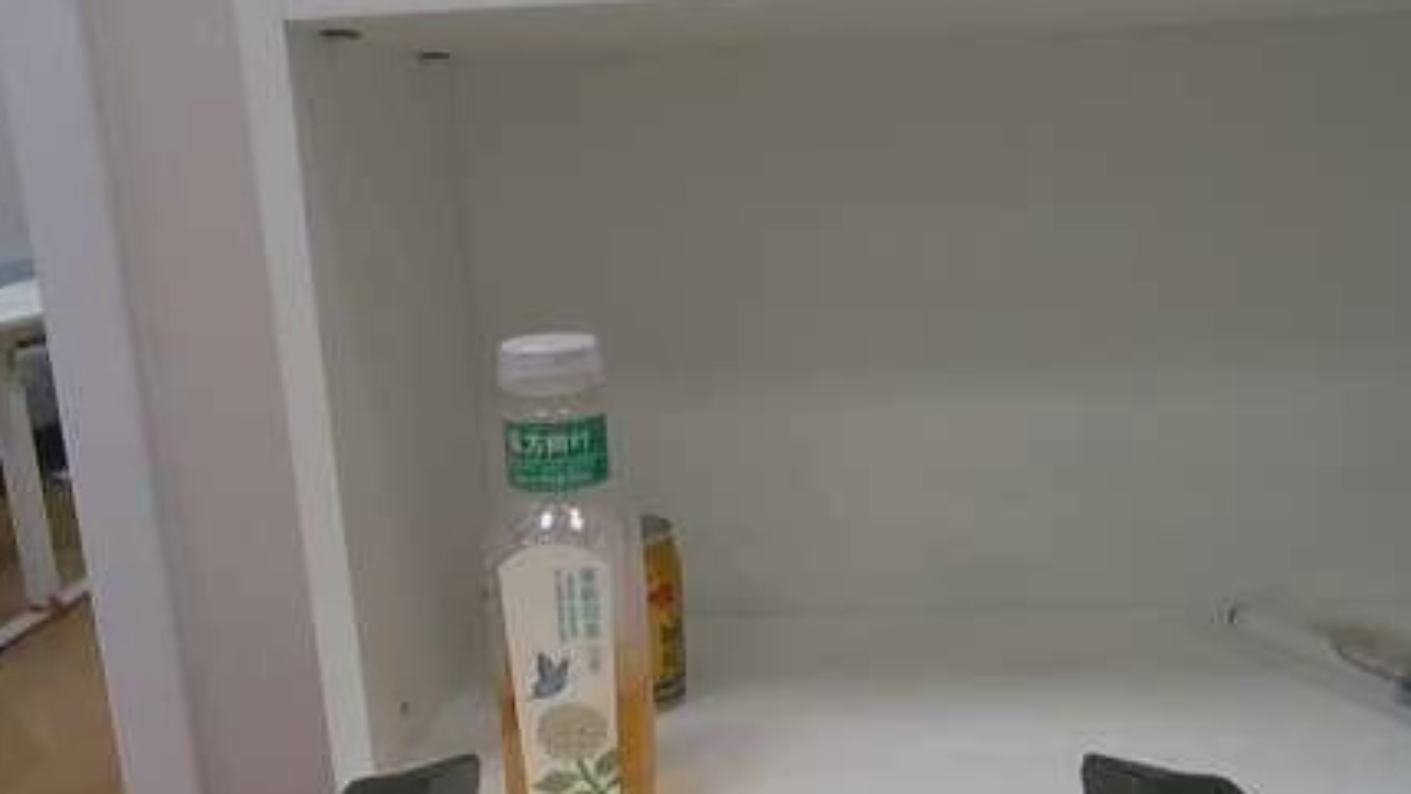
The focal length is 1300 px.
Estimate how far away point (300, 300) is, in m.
0.502
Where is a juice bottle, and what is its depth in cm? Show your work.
Location: (562, 556)
Edges: (494, 591), (641, 580)
Span in the image = √((641 − 494)² + (591 − 580)²) = 147 px
Actual span ≈ 5.8 cm
Depth = focal length × actual span / span in the image = 1300 × 5.8 / 147 = 51.3 cm
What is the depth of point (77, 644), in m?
2.788
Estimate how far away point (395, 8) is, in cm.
47.6
